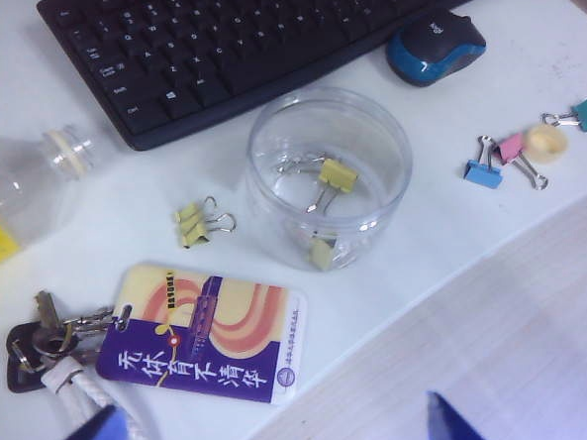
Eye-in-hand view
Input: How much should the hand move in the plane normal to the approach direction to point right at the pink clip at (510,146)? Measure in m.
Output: 0.160 m to the right; 0.036 m down.
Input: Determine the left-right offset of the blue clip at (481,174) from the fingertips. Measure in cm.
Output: 13.3 cm to the right.
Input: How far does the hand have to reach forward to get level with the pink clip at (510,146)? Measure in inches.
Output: 11.2 in.
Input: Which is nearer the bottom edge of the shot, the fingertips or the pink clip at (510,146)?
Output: The fingertips.
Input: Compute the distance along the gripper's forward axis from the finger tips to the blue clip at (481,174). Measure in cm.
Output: 26.0 cm.
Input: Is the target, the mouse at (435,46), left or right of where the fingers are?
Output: Right.
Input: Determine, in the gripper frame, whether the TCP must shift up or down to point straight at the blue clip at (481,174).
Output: Down.
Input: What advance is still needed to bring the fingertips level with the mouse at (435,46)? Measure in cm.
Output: 32.9 cm.
